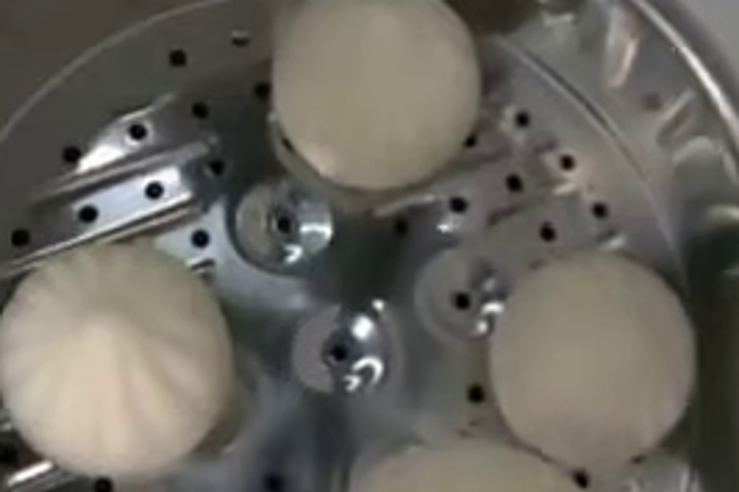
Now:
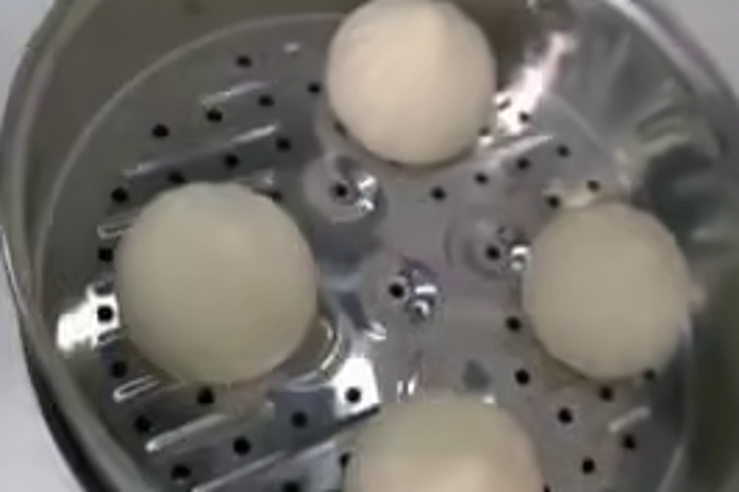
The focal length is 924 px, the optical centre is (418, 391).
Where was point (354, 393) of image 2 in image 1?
[275, 482]
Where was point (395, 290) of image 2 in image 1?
[337, 353]
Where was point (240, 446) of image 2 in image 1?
out of view
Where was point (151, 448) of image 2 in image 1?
out of view
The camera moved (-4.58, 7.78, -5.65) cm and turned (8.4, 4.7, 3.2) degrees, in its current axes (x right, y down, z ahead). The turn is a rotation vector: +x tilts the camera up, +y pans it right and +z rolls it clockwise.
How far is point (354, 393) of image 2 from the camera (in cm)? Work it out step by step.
In image 1: (275, 482)
Lens distortion: small
Without the rotation = (275, 482) rotated by (-8.4, -4.7, -3.2) degrees = (201, 635)
Shift in y = 635 - 393 = 242 px
Pixels from centre = 635 - 391 = 244 px
Depth = (focal length * move down - pixels from centre * move ahead) / shift = (924 * 7.78 - 244 * (-5.65)) / 242 = (7188.72 - (-1378.6)) / 242 = 8567.32 / 242 = 35.4 cm
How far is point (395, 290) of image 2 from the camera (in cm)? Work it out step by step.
In image 1: (337, 353)
Lens distortion: small
Without the rotation = (337, 353) rotated by (-8.4, -4.7, -3.2) degrees = (261, 496)
Shift in y = 496 - 290 = 206 px
Pixels from centre = 496 - 391 = 105 px
Depth = (focal length * move down - pixels from centre * move ahead) / shift = (924 * 7.78 - 105 * (-5.65)) / 206 = (7188.72 - (-593.25)) / 206 = 7781.97 / 206 = 37.8 cm
